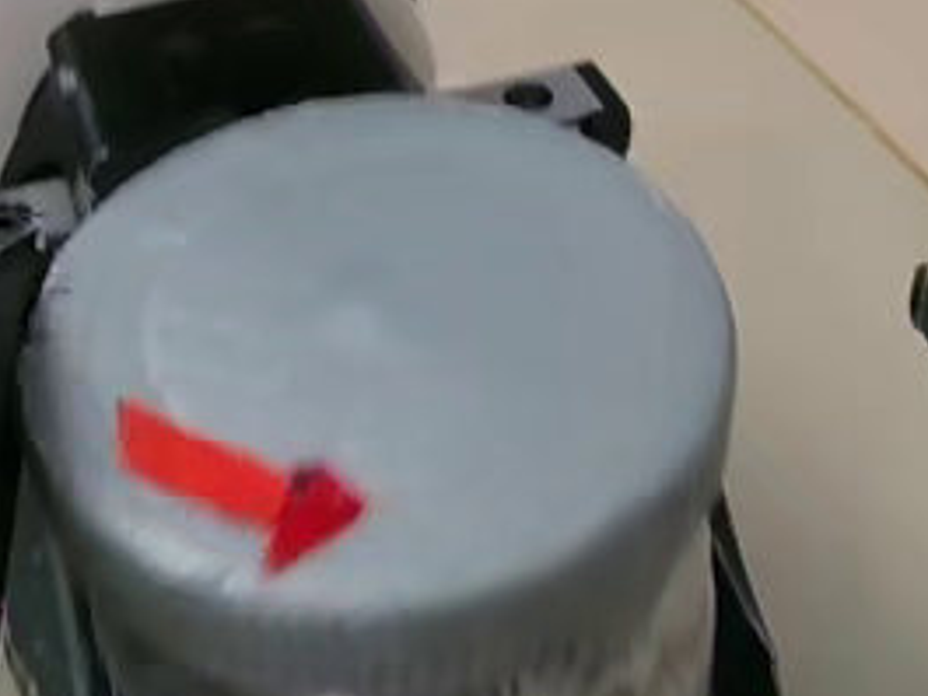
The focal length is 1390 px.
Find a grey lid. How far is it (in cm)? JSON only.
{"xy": [428, 299], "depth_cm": 9.3}
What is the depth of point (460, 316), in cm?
9.2
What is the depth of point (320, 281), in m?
0.095
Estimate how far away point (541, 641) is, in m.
0.080
